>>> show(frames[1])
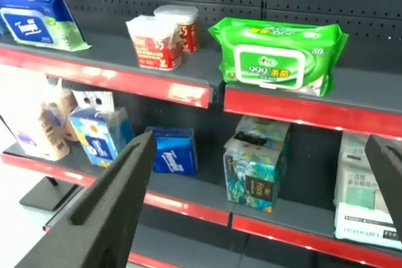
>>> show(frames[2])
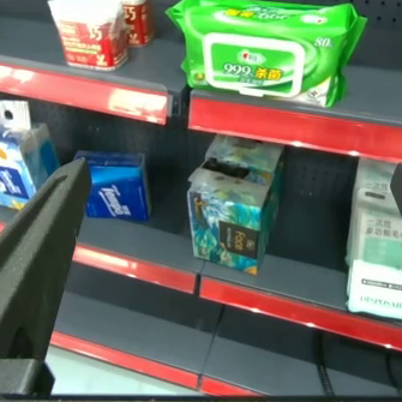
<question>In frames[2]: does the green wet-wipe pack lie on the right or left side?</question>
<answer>right</answer>
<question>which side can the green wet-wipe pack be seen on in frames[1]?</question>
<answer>right</answer>
